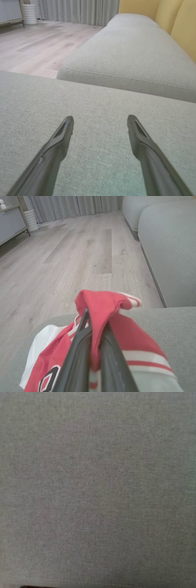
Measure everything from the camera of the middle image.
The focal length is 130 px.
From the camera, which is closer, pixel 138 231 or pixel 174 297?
pixel 174 297

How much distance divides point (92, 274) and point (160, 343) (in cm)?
93.4

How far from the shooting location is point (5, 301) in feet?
3.27

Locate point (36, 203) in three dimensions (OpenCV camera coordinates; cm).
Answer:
(-143.6, -209.8, 305.3)

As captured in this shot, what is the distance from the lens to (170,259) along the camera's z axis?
22.14 inches

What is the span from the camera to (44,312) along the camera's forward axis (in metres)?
0.84

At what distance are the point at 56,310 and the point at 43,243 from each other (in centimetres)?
151.2

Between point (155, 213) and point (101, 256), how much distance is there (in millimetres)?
573

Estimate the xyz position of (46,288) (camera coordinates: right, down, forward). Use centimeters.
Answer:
(-41.0, -4.4, 104.5)

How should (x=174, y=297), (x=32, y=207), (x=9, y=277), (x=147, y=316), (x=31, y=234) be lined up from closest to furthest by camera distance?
(x=147, y=316) → (x=174, y=297) → (x=9, y=277) → (x=31, y=234) → (x=32, y=207)

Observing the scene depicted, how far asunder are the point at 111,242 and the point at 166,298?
1179 millimetres

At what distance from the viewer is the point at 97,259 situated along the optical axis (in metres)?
1.30

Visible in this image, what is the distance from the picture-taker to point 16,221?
2094 mm

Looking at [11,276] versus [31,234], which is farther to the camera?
[31,234]

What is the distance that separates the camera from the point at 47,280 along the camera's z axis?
1.14m

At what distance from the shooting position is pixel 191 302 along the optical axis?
424 millimetres

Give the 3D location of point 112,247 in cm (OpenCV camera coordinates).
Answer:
(15.3, -50.5, 146.4)

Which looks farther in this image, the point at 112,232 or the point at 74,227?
the point at 74,227

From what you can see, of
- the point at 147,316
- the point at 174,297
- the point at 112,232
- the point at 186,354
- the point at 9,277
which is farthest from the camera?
the point at 112,232

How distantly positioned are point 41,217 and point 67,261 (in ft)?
8.74

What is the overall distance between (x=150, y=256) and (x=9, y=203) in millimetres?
2826

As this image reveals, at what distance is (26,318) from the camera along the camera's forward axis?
824 millimetres

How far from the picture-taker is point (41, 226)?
9.671 ft
